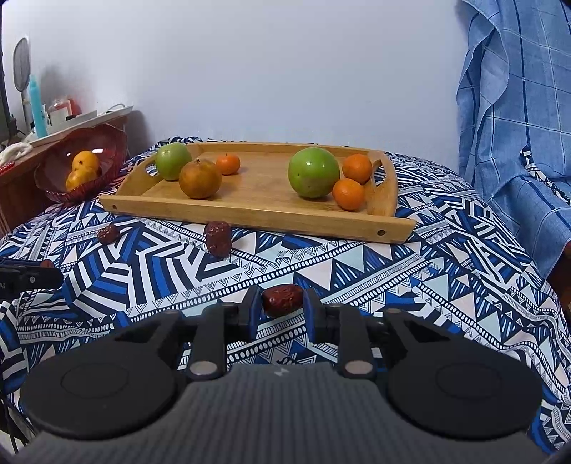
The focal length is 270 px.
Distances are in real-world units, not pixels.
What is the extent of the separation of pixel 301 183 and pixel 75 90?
1.039 metres

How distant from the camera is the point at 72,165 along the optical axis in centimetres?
42.3

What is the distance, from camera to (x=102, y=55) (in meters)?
0.606

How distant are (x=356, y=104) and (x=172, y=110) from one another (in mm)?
524

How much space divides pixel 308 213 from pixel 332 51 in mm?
509

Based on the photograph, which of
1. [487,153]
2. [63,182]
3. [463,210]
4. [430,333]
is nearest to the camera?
[430,333]

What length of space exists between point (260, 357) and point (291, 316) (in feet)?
0.128

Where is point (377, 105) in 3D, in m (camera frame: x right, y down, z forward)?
(0.232, -0.303, 0.578)

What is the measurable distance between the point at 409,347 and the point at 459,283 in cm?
19.0

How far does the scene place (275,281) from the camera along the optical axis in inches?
8.39

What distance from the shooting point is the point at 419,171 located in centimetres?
45.6

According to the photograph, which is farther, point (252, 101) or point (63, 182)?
point (252, 101)

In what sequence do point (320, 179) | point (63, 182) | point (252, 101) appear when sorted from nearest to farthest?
point (320, 179), point (63, 182), point (252, 101)

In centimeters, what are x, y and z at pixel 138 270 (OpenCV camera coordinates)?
(-13.8, 4.0, 22.6)

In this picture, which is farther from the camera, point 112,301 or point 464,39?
point 464,39

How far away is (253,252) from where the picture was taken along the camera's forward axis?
0.793 ft

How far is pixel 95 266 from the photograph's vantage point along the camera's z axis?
0.763ft

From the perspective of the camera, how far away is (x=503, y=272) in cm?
21.4

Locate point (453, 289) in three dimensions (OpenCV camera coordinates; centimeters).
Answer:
(15.2, 5.4, 19.7)

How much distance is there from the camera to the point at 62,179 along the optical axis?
406 millimetres

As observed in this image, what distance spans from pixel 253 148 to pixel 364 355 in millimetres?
463

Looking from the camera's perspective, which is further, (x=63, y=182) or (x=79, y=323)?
(x=63, y=182)

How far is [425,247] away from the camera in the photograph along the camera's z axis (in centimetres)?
24.6
